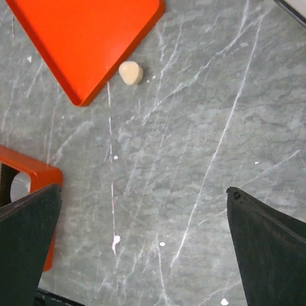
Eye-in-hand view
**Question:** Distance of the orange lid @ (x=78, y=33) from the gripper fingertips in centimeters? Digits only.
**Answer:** 38.3

